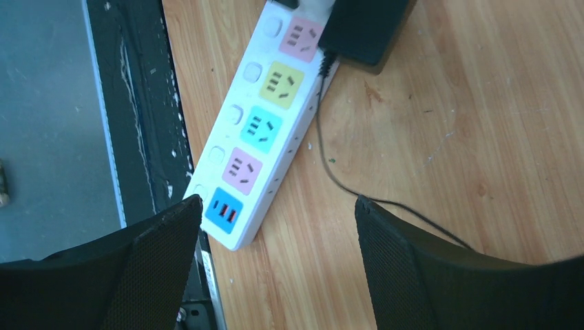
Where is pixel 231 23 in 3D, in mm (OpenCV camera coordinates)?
(-60, -147, 309)

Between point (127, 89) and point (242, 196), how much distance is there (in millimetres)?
228

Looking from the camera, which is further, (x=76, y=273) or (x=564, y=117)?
(x=564, y=117)

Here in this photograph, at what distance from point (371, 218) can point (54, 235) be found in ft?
1.632

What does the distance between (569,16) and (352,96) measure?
153mm

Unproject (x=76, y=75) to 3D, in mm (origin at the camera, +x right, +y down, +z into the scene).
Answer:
(-298, -122, 410)

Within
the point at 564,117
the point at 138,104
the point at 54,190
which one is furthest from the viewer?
the point at 54,190

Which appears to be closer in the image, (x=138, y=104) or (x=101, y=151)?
(x=138, y=104)

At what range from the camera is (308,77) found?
241mm

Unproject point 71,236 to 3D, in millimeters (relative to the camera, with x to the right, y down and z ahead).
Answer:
(-307, 103, 414)

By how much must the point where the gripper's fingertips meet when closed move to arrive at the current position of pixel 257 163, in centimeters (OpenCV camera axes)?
(-2.1, -2.0, 10.9)

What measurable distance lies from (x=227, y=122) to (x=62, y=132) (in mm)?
311

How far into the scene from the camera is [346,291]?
0.860 feet

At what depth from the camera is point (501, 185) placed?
216mm

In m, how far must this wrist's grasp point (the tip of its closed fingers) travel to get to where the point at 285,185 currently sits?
0.136

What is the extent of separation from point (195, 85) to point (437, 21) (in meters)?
0.242

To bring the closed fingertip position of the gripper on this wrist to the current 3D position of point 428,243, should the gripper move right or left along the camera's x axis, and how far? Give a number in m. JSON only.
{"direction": "right", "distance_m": 0.046}

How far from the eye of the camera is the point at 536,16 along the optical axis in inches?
8.13

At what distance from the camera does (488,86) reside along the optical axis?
0.218 m

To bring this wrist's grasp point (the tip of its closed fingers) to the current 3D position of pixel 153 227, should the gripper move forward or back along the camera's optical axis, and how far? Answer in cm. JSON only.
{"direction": "back", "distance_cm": 5.1}

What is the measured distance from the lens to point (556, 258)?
0.666 ft

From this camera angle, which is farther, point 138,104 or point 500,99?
point 138,104

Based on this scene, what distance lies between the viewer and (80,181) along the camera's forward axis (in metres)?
0.407

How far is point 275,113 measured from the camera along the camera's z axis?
252mm

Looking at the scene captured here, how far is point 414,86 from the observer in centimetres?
23.9

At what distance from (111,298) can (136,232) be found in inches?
0.95

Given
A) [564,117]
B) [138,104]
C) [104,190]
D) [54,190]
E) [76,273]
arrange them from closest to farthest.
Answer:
[76,273], [564,117], [138,104], [104,190], [54,190]
